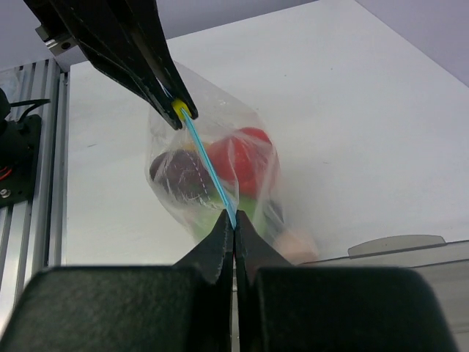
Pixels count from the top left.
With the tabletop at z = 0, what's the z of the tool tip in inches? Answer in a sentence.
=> The tips are 8.7 inches up.
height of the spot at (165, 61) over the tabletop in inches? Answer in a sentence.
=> Its height is 10.2 inches.
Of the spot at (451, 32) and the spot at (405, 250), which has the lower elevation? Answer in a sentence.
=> It's the spot at (451, 32).
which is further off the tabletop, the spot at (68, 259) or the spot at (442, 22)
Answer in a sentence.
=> It's the spot at (442, 22).
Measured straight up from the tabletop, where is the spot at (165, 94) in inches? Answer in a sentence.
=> It's 9.5 inches up.
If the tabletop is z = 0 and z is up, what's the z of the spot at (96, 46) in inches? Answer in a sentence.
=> It's 10.5 inches up.
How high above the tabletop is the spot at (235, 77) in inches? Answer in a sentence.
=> It's 0.0 inches up.
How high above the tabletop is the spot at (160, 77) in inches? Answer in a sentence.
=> Its height is 9.9 inches.
